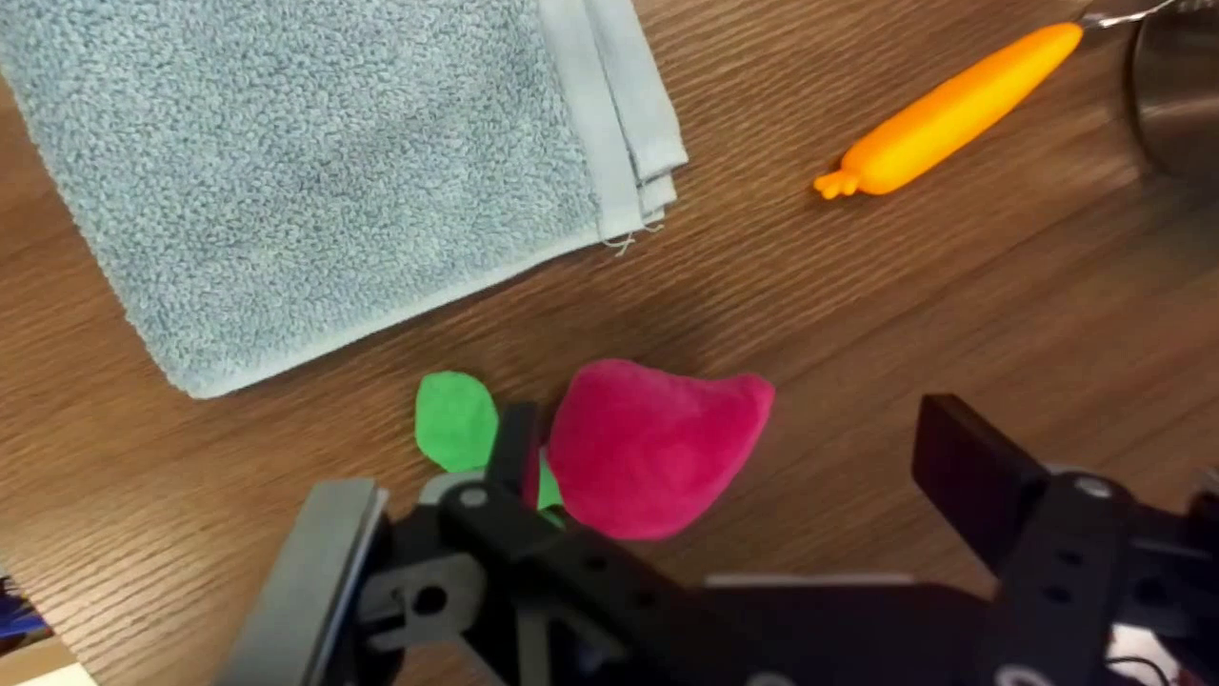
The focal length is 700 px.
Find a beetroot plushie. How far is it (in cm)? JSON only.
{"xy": [653, 434], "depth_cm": 18.7}
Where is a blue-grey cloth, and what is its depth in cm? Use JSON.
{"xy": [315, 160], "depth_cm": 19.9}
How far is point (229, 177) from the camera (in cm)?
19.4
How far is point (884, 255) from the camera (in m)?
0.250
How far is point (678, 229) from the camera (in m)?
0.237
